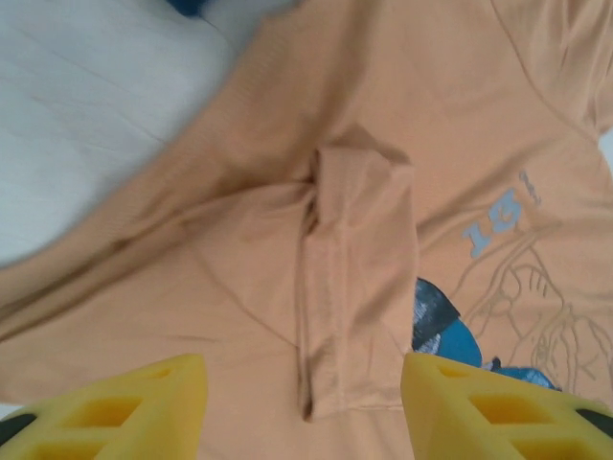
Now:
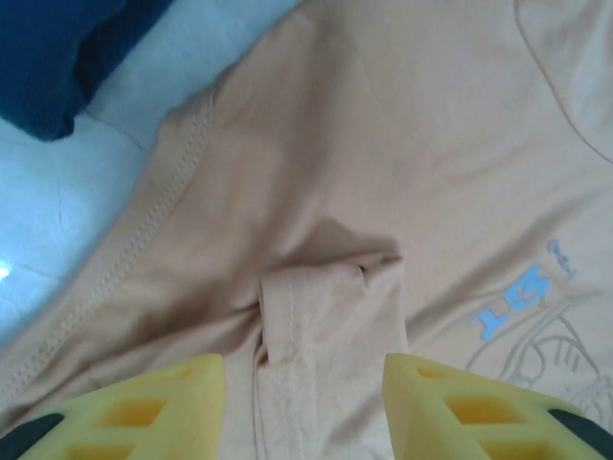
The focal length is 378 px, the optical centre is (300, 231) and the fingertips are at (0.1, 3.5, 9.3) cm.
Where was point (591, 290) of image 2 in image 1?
[553, 221]
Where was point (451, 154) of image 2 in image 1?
[447, 91]
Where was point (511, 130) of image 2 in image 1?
[489, 79]
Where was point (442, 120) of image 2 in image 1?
[440, 63]
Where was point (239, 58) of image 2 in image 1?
out of view
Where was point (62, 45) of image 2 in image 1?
out of view
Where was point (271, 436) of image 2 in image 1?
[311, 306]
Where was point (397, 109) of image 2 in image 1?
[410, 49]
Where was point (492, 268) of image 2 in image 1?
[478, 188]
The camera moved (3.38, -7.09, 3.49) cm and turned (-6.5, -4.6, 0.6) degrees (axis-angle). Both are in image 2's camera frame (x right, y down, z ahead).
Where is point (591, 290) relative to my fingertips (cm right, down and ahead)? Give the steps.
Match in image 1: (553, 221)
Lens distortion: small
Corrected for the turn = (553, 221) rotated by (6.5, 4.6, -0.6) degrees = (602, 173)
Shift in y = 173 − 290 = -117 px
Pixels from centre = 173 − 231 = -58 px
Depth = (focal length × move down − pixels from centre × move ahead) / shift = (378 × (-7.09) − (-58) × 3.49) / (-117) = (-2680.02 − (-202.42)) / (-117) = -2477.6 / (-117) = 21.2 cm
Right of the camera ≈ 16.6 cm
Down from the camera ≈ 3.4 cm
Offset = (right, down, depth) − fingertips = (16.6, 3.4, 21.2) − (0.1, 3.5, 9.3) = (16.5, -0.1, 11.9) cm
If I closed now, would that point be between the fingertips? no
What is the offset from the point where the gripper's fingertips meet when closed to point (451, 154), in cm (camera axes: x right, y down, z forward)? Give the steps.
Match in image 1: (447, 91)
Lens distortion: small
Corrected for the turn = (447, 91) rotated by (6.5, 4.6, -0.6) degrees = (490, 32)
Shift in y = 32 − 154 = -122 px
Pixels from centre = 32 − 231 = -199 px
Depth = (focal length × move down − pixels from centre × move ahead) / shift = (378 × (-7.09) − (-199) × 3.49) / (-122) = (-2680.02 − (-694.51)) / (-122) = -1985.51 / (-122) = 16.3 cm
Right of the camera = (x − centre x) × depth / focal length = (451 − 300) × 16.3 / 378 = 6.5 cm
Down from the camera = (y − centre y) × depth / focal length = (154 − 231) × 16.3 / 378 = -3.3 cm
Offset = (right, down, depth) − fingertips = (6.5, -3.3, 16.3) − (0.1, 3.5, 9.3) = (6.4, -6.8, 7.0) cm
If I closed now, would that point be between the fingertips? no
